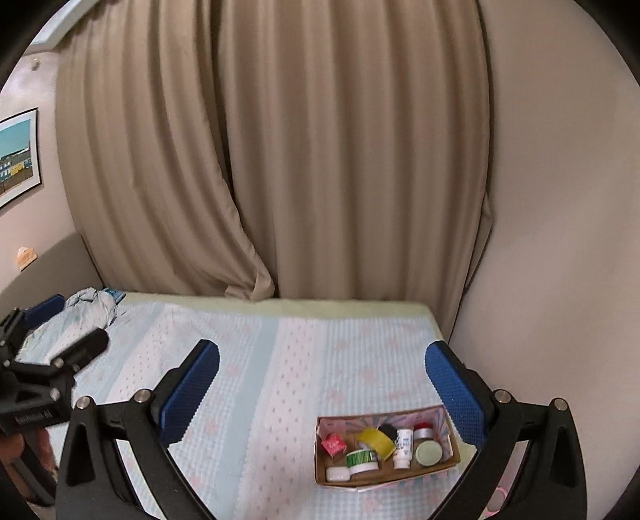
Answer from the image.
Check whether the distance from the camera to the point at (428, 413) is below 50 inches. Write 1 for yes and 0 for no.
1
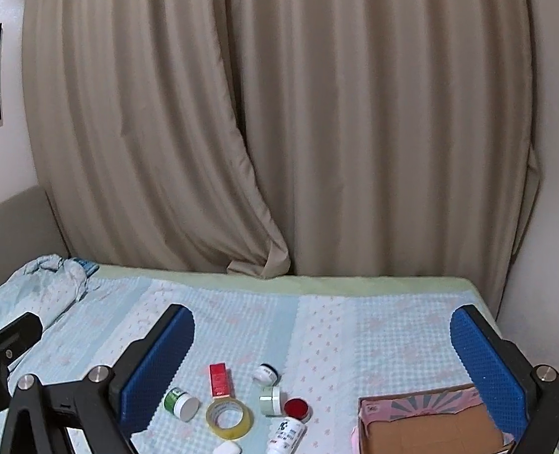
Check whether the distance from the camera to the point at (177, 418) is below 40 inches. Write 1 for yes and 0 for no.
1
